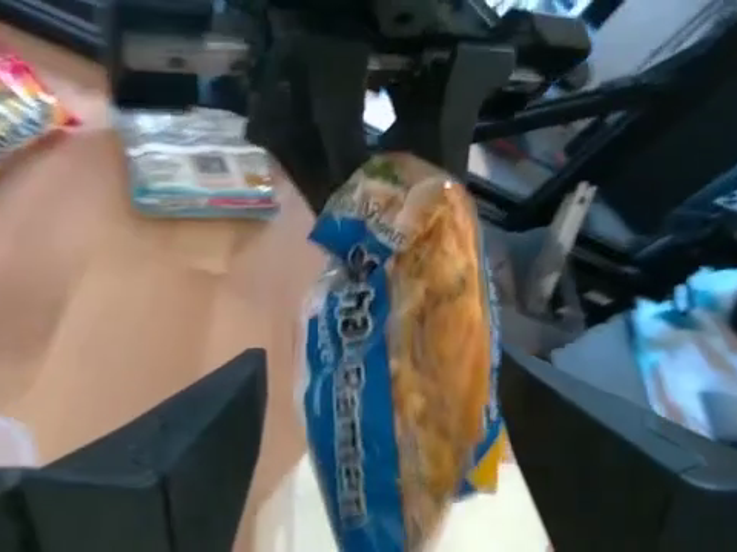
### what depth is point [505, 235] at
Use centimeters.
~57.0 cm

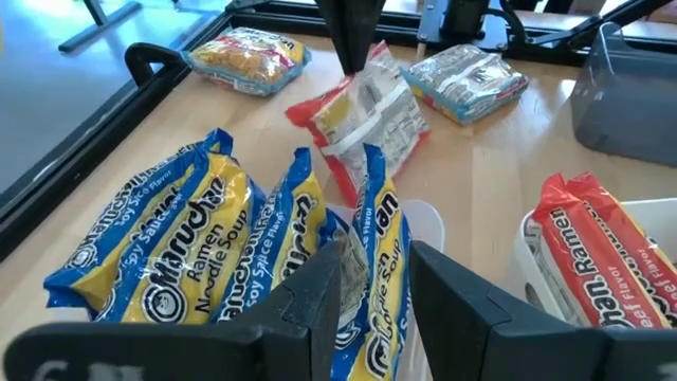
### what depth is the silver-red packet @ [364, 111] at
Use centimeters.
~29.4 cm

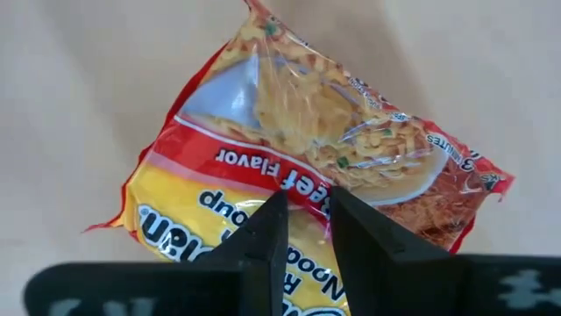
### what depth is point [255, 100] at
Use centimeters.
~10.8 cm

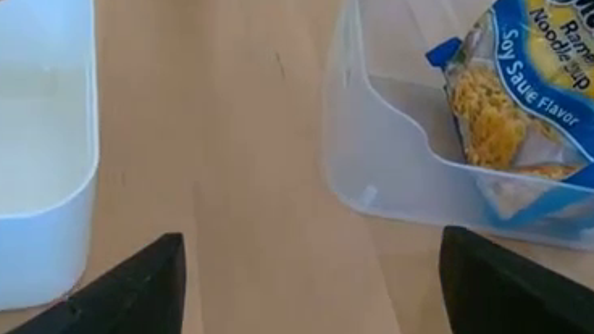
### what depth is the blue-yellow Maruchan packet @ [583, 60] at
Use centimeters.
~27.7 cm

